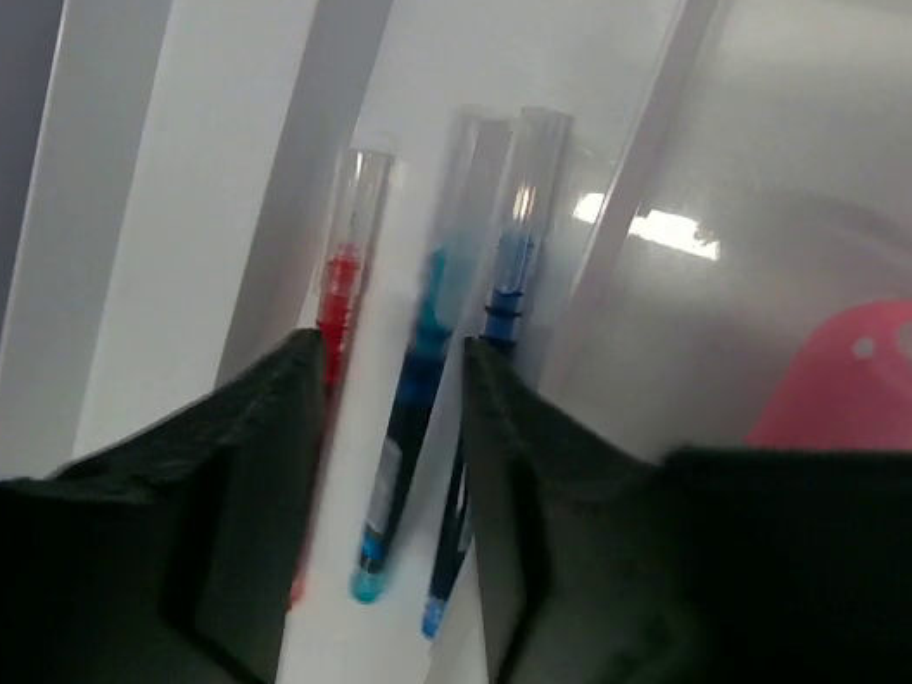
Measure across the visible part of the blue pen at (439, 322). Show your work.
Real size ≈ 13.6 cm
Endpoints: (379, 593), (487, 112)
Apparent size = √((487 − 379)² + (593 − 112)²) = 493 px
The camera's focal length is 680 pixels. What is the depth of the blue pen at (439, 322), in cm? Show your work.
Depth = focal length × real size / apparent size = 680 × 13.6 / 493 = 18.8 cm
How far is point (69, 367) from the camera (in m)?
0.234
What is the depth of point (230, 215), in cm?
21.1
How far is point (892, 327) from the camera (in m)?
0.113
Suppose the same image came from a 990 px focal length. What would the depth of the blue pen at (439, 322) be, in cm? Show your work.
Depth = focal length × real size / apparent size = 990 × 13.6 / 493 = 27.3 cm
